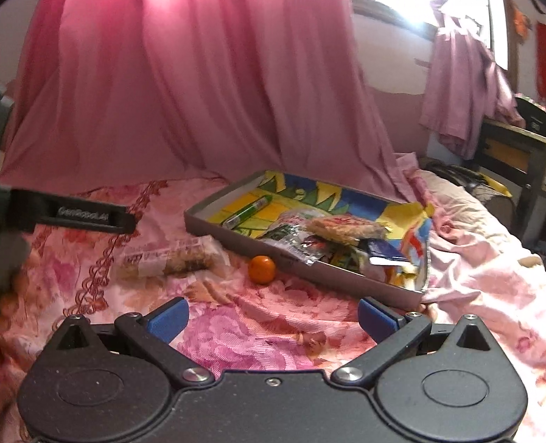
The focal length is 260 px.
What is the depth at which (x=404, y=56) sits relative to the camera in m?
0.646

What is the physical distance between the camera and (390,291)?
26.2 centimetres

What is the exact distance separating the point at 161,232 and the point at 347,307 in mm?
278

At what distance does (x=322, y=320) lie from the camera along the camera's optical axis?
0.262 meters

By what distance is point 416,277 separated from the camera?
0.310 metres

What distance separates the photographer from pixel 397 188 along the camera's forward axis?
0.588 metres

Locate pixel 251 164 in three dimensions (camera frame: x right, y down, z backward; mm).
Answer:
(-58, -153, -685)

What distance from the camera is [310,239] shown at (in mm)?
342

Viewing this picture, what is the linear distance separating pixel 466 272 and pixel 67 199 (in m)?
0.477

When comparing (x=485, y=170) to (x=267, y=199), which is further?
(x=485, y=170)

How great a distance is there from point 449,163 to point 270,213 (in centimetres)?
79.0

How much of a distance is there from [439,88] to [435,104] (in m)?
0.059

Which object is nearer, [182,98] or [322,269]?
[322,269]

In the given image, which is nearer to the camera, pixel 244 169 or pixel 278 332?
pixel 278 332

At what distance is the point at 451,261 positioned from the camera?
33.0 cm

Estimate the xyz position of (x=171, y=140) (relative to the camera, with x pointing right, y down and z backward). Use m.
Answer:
(-0.270, -0.221, -0.641)

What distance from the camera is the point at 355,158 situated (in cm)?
66.3

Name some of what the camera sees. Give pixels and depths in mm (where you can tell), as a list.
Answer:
- tray (218,227): 354 mm
- dark desk (515,149)
- green tube (247,212): 437 mm
